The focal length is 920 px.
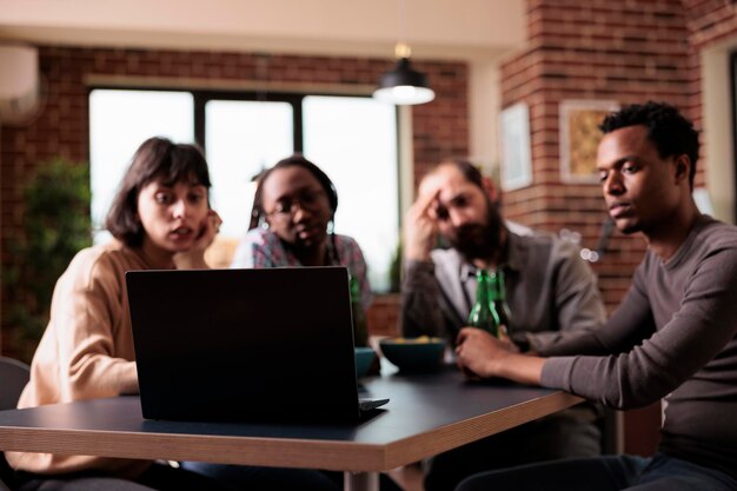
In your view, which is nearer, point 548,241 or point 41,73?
point 548,241

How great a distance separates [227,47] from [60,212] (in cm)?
169

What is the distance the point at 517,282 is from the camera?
8.24 ft

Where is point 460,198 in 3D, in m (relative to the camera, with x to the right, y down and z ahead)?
(0.26, -0.13, 2.54)

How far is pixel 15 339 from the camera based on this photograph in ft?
22.0

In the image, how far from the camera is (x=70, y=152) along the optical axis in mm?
7055

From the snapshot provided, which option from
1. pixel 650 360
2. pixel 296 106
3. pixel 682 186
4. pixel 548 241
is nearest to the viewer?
pixel 650 360

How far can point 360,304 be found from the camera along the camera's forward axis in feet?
7.39

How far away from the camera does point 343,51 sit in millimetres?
6391

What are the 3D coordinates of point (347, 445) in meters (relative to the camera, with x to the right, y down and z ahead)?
(-0.02, 0.23, 1.07)

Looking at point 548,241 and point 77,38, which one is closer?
point 548,241

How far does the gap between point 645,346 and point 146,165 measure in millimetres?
1111

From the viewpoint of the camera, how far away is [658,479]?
1.64 metres

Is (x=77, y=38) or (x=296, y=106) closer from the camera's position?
(x=77, y=38)

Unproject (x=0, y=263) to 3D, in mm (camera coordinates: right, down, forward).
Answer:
(-2714, 130, 6793)

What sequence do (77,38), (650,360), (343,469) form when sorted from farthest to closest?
1. (77,38)
2. (650,360)
3. (343,469)

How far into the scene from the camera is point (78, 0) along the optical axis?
5.64m

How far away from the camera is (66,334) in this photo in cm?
174

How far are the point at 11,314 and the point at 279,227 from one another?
5.01m

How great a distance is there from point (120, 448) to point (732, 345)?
3.70 feet

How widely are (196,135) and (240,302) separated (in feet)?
20.8

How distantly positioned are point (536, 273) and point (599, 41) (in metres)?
4.29

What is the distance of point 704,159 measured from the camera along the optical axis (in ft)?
20.3
